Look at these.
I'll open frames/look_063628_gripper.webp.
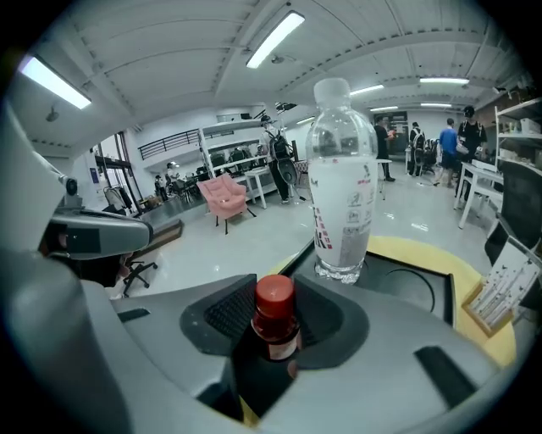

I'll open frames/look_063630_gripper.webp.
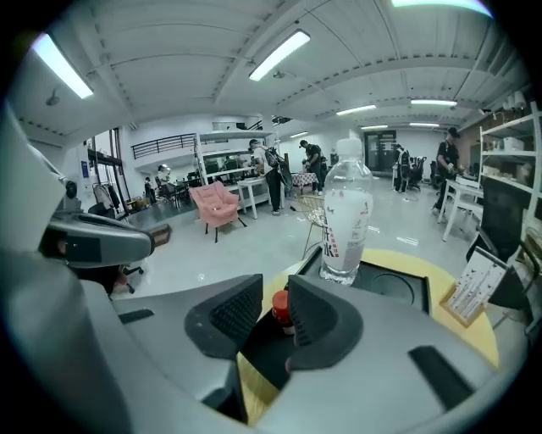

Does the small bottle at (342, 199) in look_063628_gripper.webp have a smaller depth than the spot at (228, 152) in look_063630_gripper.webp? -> yep
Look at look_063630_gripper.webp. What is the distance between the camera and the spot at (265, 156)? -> ~2.25m
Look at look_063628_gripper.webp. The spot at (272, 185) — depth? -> ~3.49m
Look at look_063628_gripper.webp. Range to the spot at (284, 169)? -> ~2.18m
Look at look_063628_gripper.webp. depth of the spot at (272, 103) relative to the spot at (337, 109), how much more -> ~3.10m
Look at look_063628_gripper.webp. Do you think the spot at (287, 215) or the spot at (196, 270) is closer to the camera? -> the spot at (196, 270)
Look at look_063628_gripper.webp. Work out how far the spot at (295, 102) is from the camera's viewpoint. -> ~3.56m
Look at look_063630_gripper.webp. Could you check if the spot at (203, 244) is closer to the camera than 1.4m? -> nope
